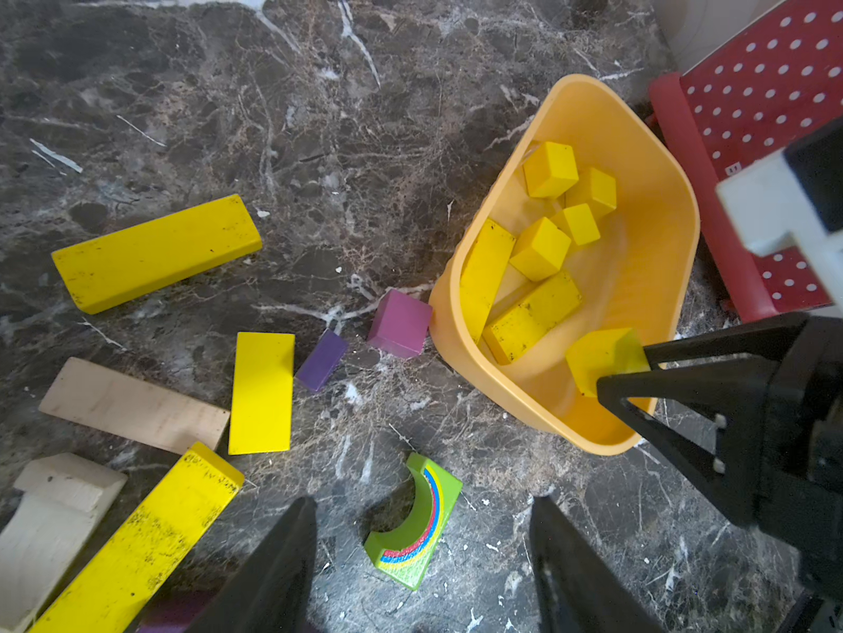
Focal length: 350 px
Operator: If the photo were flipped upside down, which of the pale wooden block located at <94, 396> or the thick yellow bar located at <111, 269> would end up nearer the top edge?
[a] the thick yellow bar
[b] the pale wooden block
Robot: [b]
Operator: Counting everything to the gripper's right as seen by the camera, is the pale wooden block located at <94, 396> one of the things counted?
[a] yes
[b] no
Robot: [b]
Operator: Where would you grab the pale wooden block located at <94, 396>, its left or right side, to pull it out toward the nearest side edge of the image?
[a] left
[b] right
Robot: [a]
